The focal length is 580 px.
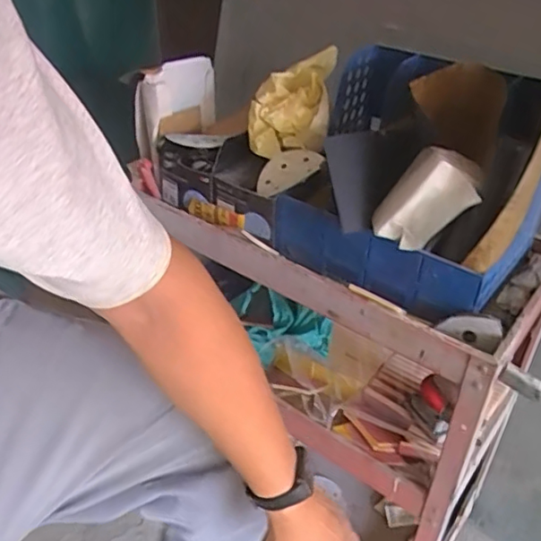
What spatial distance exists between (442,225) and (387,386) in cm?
40.4

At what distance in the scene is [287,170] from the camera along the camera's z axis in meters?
0.94

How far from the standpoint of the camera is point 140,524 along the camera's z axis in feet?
4.23

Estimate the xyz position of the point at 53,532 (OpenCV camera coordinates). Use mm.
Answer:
(-475, 573, 1268)

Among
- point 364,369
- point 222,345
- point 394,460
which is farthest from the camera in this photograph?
point 364,369

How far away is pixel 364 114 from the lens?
3.162ft

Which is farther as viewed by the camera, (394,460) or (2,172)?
(394,460)

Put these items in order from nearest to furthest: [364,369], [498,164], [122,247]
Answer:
[122,247] → [498,164] → [364,369]

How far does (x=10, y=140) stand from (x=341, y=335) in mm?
1013

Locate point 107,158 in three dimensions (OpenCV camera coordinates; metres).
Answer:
(-0.096, -0.066, 0.343)

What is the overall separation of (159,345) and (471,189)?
49.3 cm

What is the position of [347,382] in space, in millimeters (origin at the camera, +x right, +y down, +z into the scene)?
(139, 202, 1041)

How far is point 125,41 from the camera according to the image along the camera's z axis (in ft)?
4.26

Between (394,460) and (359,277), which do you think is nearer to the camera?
(359,277)

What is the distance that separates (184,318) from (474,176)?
50.2 centimetres

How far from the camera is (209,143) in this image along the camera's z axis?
0.94 m

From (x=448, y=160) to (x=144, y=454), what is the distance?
1.656 ft

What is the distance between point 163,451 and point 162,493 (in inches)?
2.04

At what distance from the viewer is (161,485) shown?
1.939 feet

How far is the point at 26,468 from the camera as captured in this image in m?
0.53

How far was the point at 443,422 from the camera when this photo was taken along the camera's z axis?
0.95 metres

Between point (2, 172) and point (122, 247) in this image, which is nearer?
point (2, 172)

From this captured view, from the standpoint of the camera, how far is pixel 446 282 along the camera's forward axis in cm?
79.2
